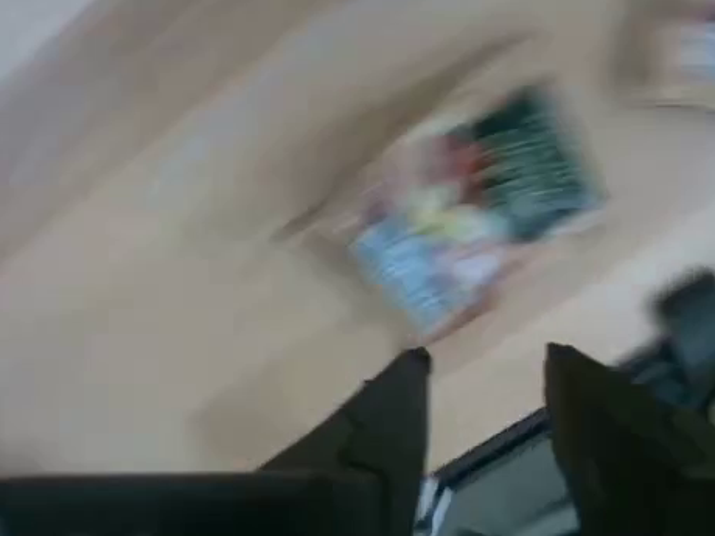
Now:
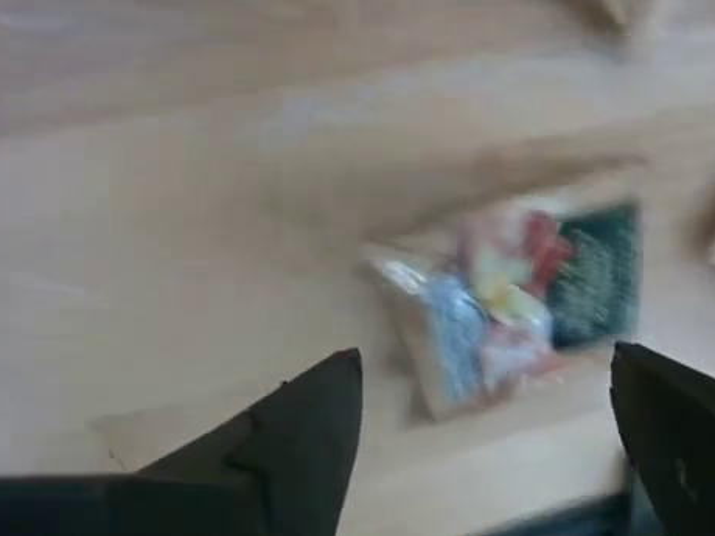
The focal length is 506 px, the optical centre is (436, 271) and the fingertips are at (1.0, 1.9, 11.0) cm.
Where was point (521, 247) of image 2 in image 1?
[436, 172]
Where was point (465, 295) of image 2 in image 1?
[404, 233]
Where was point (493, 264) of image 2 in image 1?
[417, 196]
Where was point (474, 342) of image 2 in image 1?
[439, 267]
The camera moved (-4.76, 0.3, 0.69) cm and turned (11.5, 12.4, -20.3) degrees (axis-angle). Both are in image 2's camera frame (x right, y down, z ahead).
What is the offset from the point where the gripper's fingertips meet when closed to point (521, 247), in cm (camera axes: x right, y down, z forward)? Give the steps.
In image 1: (436, 172)
Lens distortion: small
Without the rotation = (436, 172) rotated by (-11.5, -12.4, 20.3) degrees = (345, 259)
Shift in x = 345 - 521 = -176 px
Pixels from centre = 345 - 436 = -91 px
Depth = (focal length · move right - pixels from centre · move ahead) / shift = (506 · (-4.76) - (-91) · 0.69) / (-176) = (-2408.56 - (-62.79)) / (-176) = -2345.77 / (-176) = 13.3 cm
Right of the camera = (x - centre x) · depth / focal length = (521 - 436) · 13.3 / 506 = 2.2 cm
Down from the camera = (y - centre y) · depth / focal length = (247 - 271) · 13.3 / 506 = -0.6 cm
Offset = (right, down, depth) - fingertips = (2.2, -0.6, 13.3) - (1.0, 1.9, 11.0) = (1.2, -2.5, 2.3) cm
Between the fingers? no
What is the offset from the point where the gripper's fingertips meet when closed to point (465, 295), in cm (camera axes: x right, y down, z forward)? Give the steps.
In image 1: (404, 233)
Lens distortion: small
Without the rotation = (404, 233) rotated by (-11.5, -12.4, 20.3) degrees = (290, 305)
Shift in x = 290 - 465 = -175 px
Pixels from centre = 290 - 436 = -146 px
Depth = (focal length · move right - pixels from centre · move ahead) / shift = (506 · (-4.76) - (-146) · 0.69) / (-175) = (-2408.56 - (-100.74)) / (-175) = -2307.82 / (-175) = 13.2 cm
Right of the camera = (x - centre x) · depth / focal length = (465 - 436) · 13.2 / 506 = 0.8 cm
Down from the camera = (y - centre y) · depth / focal length = (295 - 271) · 13.2 / 506 = 0.6 cm
Offset = (right, down, depth) - fingertips = (0.8, 0.6, 13.2) - (1.0, 1.9, 11.0) = (-0.2, -1.3, 2.2) cm
Between the fingers? no
